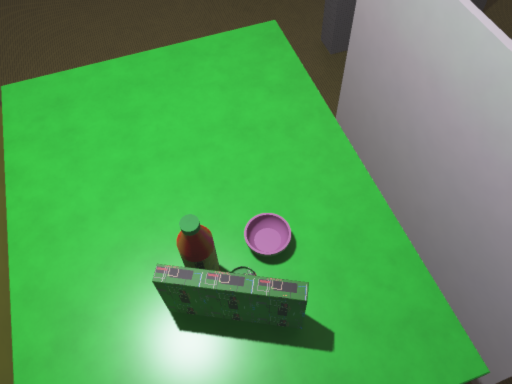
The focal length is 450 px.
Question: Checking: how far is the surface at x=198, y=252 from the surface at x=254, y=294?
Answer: about 111 mm

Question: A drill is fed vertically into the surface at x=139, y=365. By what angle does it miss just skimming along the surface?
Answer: about 90°

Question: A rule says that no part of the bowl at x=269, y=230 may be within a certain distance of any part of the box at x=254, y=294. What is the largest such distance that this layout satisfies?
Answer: about 85 mm

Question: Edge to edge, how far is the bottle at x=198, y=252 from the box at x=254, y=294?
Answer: about 20 mm

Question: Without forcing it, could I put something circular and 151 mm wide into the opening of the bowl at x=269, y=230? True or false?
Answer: false

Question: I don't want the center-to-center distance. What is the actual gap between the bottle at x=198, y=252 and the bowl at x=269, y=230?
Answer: about 60 mm

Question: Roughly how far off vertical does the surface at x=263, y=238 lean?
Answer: about 90°

